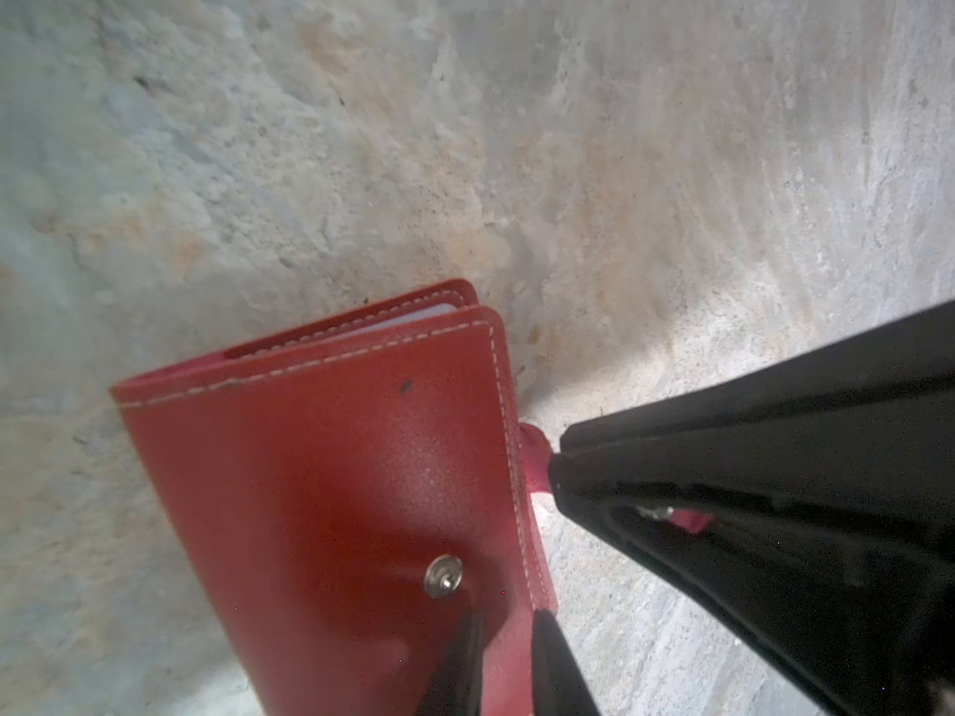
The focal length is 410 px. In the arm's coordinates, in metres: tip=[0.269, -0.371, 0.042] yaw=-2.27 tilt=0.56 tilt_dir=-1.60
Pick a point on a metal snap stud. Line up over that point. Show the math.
Metal snap stud: at (442, 575)
Spot straight below the gripper: (496, 621)
Error right in the image ≈ -0.012 m
Error up in the image ≈ 0.013 m
Image right, in the arm's axes = (cos(yaw), sin(yaw)) = (cos(-2.27), sin(-2.27)) = (-0.644, -0.765)
Image up, in the arm's axes = (-sin(yaw), cos(yaw)) = (0.765, -0.644)
Move = error right × image right + error up × image up = -0.012 × (-0.644, -0.765) + 0.013 × (0.765, -0.644) = (0.018, 0.001) m
Goal = tip + move = (0.269, -0.371) + (0.018, 0.001) = (0.287, -0.370) m
Length of the move = √(0.018² + 0.001²) = 0.018 m
Already lined up (within 0.02 m)? 0.018 < 0.02, so yes
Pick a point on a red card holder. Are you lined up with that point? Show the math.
Red card holder: at (331, 489)
Spot straight below the gripper: (496, 621)
Error right in the image ≈ -0.034 m
Error up in the image ≈ 0.034 m
Image right, in the arm's axes = (cos(yaw), sin(yaw)) = (cos(-2.27), sin(-2.27)) = (-0.644, -0.765)
Image up, in the arm's axes = (-sin(yaw), cos(yaw)) = (0.765, -0.644)
Move = error right × image right + error up × image up = -0.034 × (-0.644, -0.765) + 0.034 × (0.765, -0.644) = (0.048, 0.004) m
Goal = tip + move = (0.269, -0.371) + (0.048, 0.004) = (0.317, -0.367) m
Length of the move = √(0.048² + 0.004²) = 0.048 m
Lined up (within 0.02 m)? 0.048 ≥ 0.02, so no
